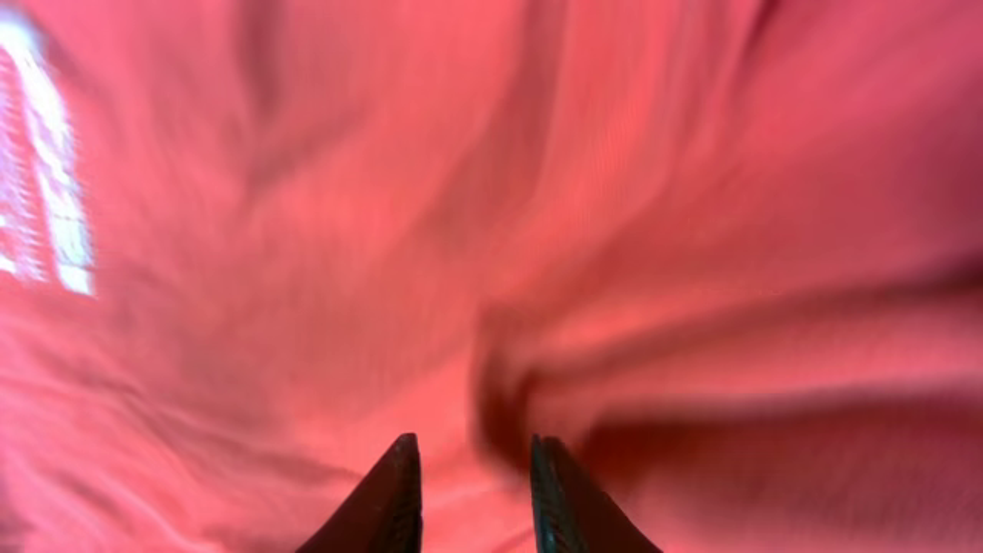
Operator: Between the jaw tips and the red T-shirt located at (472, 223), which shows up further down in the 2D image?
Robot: The jaw tips.
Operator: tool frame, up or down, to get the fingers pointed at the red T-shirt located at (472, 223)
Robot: Up.
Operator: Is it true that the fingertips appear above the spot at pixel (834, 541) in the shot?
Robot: Yes.
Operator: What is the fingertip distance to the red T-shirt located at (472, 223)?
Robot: 0.074 meters.
